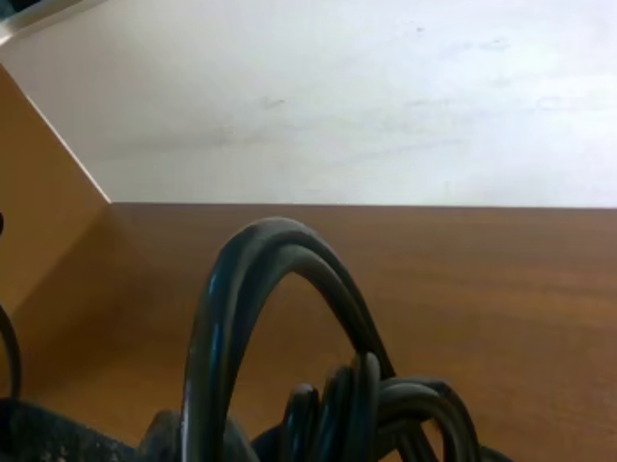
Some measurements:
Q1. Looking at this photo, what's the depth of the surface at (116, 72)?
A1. 32.3 in

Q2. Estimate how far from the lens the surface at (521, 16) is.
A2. 20.7 in

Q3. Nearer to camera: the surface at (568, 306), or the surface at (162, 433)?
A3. the surface at (162, 433)

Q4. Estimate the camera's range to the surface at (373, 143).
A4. 27.7 in

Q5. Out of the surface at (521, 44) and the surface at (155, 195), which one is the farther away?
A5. the surface at (155, 195)

